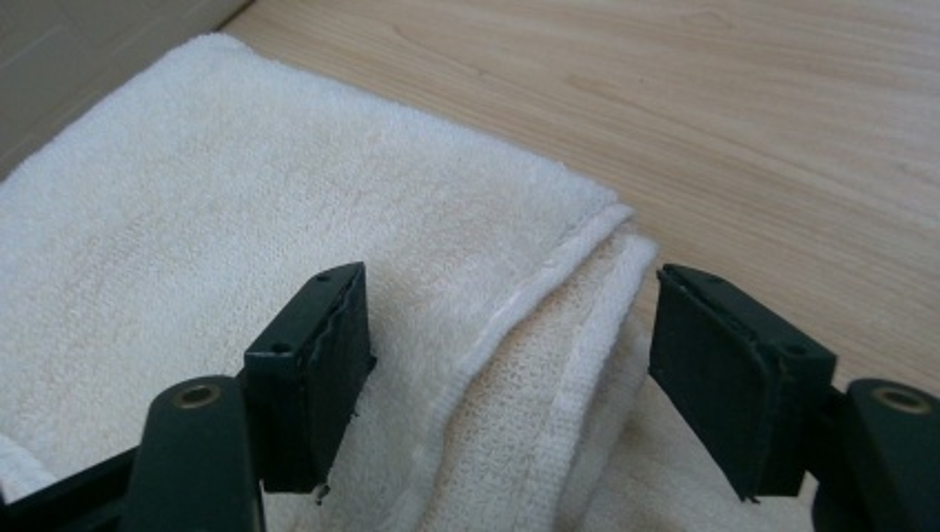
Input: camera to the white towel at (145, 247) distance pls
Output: 10.8 centimetres
